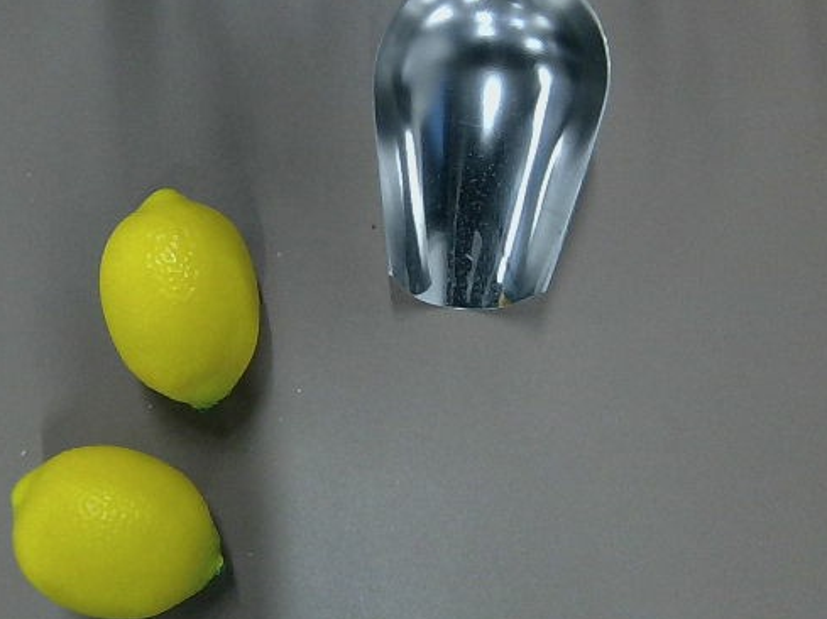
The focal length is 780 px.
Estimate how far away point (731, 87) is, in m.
0.358
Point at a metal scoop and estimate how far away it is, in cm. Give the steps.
Position in the image: (492, 163)
Endpoints: (374, 83), (607, 83)
Apparent size = 607 - 374 = 233 px
Real size: about 9.6 cm
Depth = focal length * real size / apparent size = 780 * 9.6 / 233 = 32.1 cm
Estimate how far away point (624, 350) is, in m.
0.359
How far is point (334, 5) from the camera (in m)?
0.368
